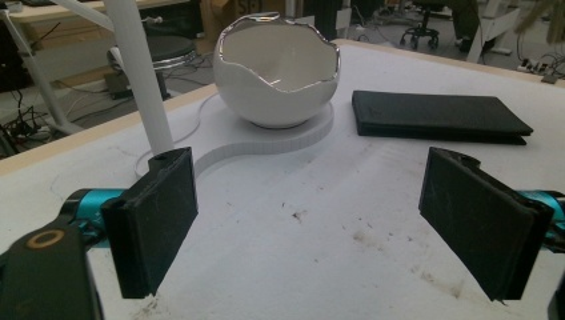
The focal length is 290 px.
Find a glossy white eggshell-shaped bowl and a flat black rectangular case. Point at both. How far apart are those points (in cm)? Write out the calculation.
Glossy white eggshell-shaped bowl: at (277, 74), depth ≈ 36.0 cm
Flat black rectangular case: at (436, 116), depth ≈ 33.7 cm
Offset in the image plane ≈ 19.4 cm
Depth offset = 36.0 - 33.7 = 2.3 cm
Straight-line distance = √(offset in the image plane² + depth offset²) = √(19.4² + 2.3²) = 19.5 cm
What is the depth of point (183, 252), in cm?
20.7
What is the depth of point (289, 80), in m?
0.358
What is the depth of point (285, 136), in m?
0.309
